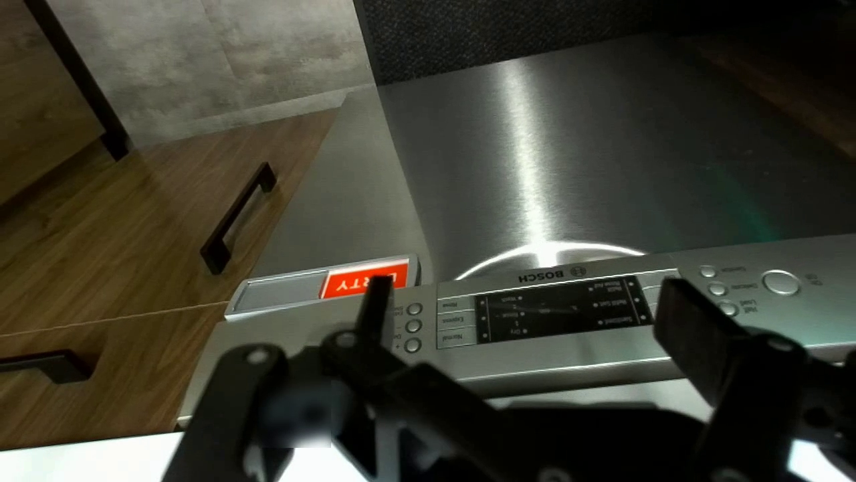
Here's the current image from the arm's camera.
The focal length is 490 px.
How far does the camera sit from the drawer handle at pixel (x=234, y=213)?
60.4 cm
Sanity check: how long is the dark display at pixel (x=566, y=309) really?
12.1 cm
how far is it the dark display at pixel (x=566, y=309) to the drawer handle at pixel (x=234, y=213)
43.0 cm
